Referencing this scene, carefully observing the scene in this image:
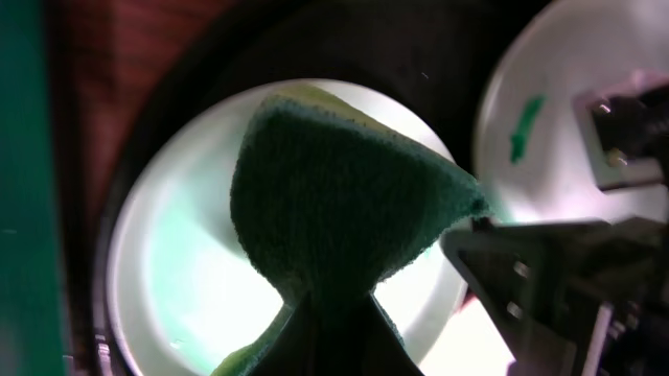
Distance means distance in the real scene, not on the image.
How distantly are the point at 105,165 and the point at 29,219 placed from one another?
36 millimetres

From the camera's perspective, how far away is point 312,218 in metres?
0.09

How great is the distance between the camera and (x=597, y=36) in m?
0.21

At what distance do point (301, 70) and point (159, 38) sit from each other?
66 mm

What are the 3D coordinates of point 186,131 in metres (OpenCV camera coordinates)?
(-0.064, -0.025, 0.145)

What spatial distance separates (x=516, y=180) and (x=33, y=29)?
0.881ft

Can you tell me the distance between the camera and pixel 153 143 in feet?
0.47

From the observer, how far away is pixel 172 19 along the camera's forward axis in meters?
0.15

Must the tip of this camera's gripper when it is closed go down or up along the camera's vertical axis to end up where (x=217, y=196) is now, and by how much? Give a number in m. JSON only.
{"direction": "up", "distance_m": 0.030}

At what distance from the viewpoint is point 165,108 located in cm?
14.7

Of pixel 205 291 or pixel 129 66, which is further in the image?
pixel 205 291

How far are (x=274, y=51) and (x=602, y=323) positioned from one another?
0.17m

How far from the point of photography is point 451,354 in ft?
0.75

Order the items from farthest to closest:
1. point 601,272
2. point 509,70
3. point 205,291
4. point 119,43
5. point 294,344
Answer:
point 509,70 → point 205,291 → point 119,43 → point 601,272 → point 294,344

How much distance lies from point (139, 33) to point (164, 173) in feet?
0.20

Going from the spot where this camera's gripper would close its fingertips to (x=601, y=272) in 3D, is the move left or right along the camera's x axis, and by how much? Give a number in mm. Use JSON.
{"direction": "right", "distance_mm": 93}

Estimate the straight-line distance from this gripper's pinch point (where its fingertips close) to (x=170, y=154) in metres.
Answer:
0.10

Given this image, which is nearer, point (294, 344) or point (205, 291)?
point (294, 344)

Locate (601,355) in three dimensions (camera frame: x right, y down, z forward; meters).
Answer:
(0.092, 0.058, 0.117)

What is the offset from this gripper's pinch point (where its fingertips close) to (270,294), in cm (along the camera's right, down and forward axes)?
(-3.5, 2.3, 8.7)

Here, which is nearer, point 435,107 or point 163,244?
point 163,244

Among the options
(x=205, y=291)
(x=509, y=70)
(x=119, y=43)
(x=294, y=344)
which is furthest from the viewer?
(x=509, y=70)

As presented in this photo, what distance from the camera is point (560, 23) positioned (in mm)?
197

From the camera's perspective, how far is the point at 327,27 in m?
0.17

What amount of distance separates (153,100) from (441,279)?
187 mm

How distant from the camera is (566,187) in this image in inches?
9.70

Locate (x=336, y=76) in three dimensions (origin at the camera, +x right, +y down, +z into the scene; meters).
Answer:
(-0.001, -0.060, 0.180)
